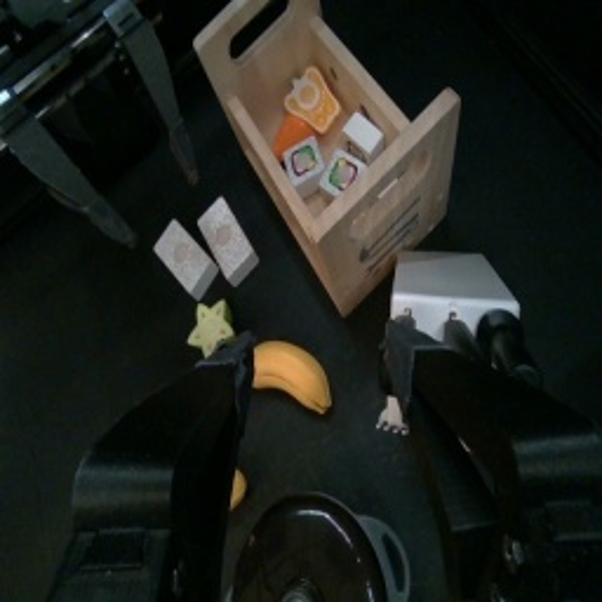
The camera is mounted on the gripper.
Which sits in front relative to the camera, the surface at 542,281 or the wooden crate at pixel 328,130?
The surface at 542,281.
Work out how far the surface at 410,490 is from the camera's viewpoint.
About 31.2 cm.
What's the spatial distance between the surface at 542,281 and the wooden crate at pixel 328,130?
About 23.5 cm.
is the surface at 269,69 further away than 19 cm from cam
Yep.
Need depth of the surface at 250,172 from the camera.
About 44.0 cm.
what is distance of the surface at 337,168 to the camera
About 36.9 cm.
